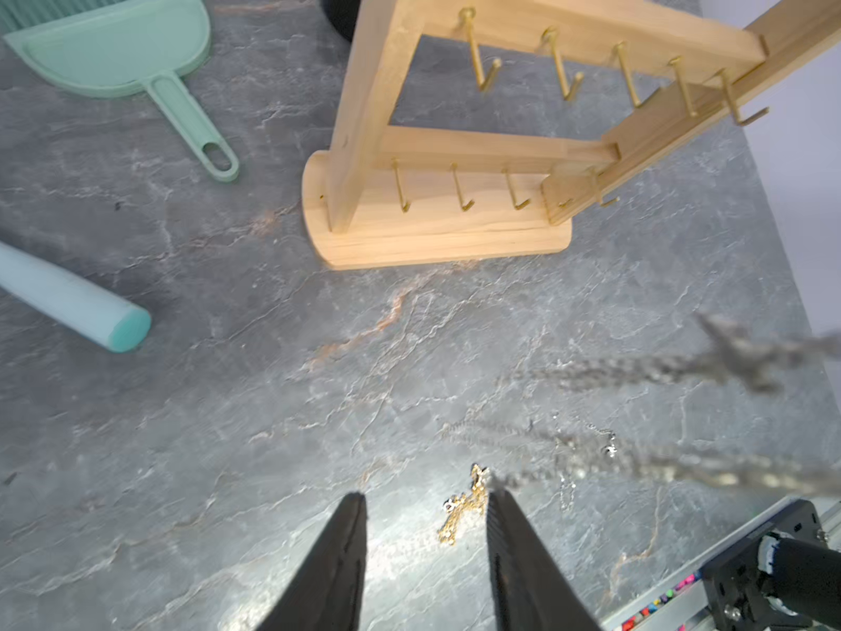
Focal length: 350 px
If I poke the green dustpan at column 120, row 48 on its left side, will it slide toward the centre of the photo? Yes.
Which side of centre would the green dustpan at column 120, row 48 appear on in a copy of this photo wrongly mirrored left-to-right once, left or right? Right.
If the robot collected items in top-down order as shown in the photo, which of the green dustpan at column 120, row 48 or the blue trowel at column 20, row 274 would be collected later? The blue trowel.
